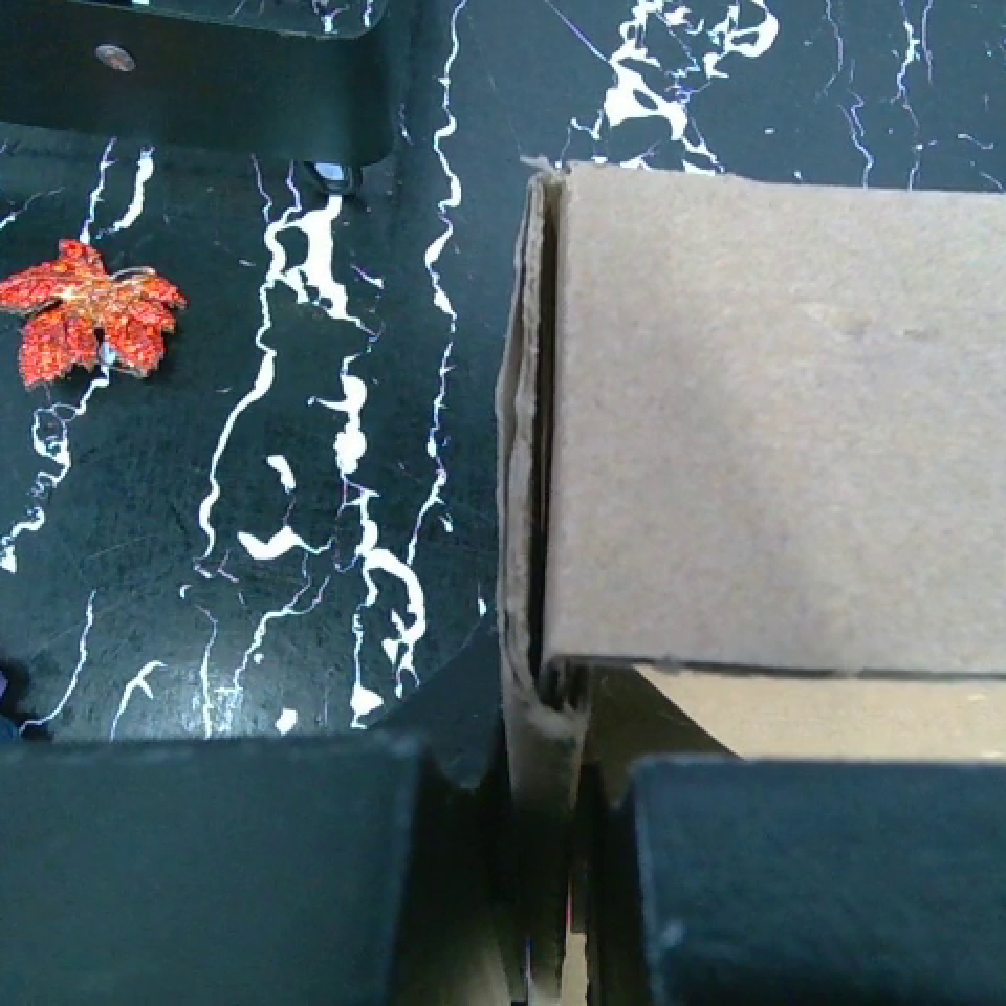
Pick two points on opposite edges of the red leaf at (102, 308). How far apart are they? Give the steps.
True size: about 4.3 cm
Opposite edges: (21, 316), (186, 300)
Size in pixels = sqrt((186 - 21)^2 + (316 - 300)^2) = 166 px
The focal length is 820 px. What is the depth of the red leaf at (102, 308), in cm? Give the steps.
Distance from the camera = focal length * true size / size in pixels = 820 * 4.3 / 166 = 21.2 cm
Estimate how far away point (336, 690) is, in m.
0.218
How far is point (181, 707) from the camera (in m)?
0.212
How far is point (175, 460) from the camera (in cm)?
22.3
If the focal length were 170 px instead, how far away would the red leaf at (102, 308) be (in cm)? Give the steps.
Distance from the camera = focal length * true size / size in pixels = 170 * 4.3 / 166 = 4.4 cm
